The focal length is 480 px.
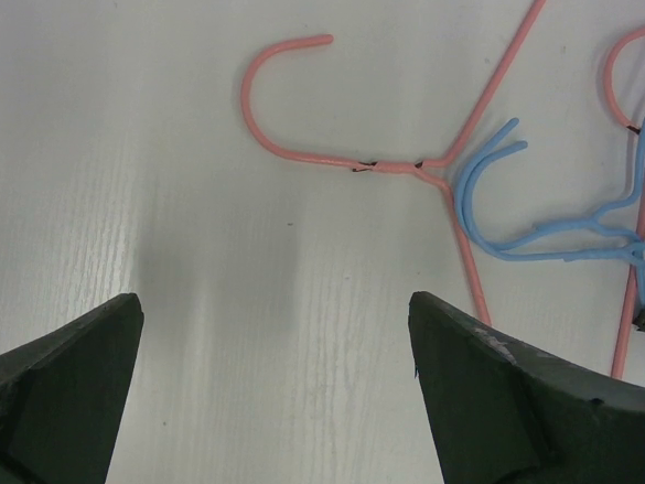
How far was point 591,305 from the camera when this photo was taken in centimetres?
26.5

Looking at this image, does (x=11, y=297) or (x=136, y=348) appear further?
(x=11, y=297)

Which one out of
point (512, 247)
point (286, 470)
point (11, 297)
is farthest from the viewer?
point (512, 247)

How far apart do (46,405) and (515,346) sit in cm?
9.3

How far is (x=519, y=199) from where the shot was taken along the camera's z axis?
25.2 cm

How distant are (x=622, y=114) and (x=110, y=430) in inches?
11.07

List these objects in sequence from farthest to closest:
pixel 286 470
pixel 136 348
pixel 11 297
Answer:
pixel 286 470, pixel 11 297, pixel 136 348

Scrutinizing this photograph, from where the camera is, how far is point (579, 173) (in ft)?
0.85

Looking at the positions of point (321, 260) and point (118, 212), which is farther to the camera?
point (321, 260)

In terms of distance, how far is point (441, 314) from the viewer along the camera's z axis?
4.87 inches

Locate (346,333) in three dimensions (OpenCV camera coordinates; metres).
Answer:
(0.011, 0.044, 0.232)

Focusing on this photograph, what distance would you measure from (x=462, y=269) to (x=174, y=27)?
0.18 m

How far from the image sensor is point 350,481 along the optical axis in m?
0.24

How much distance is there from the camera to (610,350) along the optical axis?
27.0 cm

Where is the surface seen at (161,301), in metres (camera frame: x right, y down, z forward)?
(-0.073, 0.027, 0.209)

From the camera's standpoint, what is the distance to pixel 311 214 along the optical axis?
0.739 ft

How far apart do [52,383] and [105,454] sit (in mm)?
39

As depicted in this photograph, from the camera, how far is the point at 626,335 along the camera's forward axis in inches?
10.65

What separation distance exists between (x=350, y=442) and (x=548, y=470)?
0.17m

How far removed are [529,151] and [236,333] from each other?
173mm

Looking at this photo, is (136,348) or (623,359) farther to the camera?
(623,359)

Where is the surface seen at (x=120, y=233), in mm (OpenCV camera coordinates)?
(-90, -4, 204)

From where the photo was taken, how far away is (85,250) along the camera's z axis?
0.20 meters
